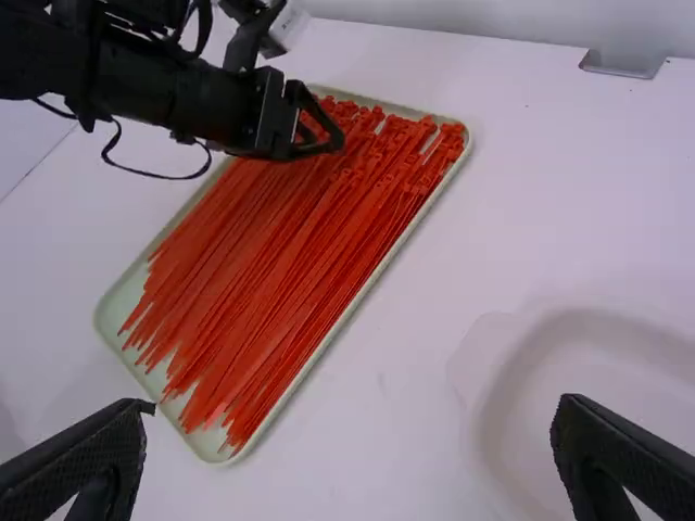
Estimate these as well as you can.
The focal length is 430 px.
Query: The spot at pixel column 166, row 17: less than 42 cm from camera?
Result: Yes.
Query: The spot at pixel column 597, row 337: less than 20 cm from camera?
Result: No.
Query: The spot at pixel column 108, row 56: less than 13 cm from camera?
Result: No.
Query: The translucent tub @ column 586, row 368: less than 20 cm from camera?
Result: No.
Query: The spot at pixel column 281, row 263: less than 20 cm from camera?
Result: No.
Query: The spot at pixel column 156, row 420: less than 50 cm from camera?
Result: Yes.
